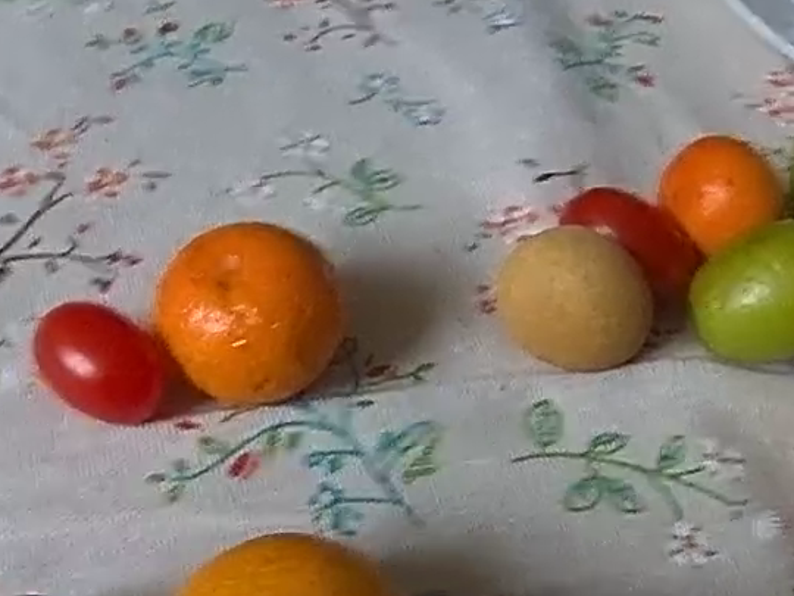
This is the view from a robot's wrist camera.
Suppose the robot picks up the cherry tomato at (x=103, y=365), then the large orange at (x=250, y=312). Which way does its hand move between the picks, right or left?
right
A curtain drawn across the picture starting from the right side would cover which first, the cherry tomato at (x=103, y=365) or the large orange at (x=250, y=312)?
the large orange
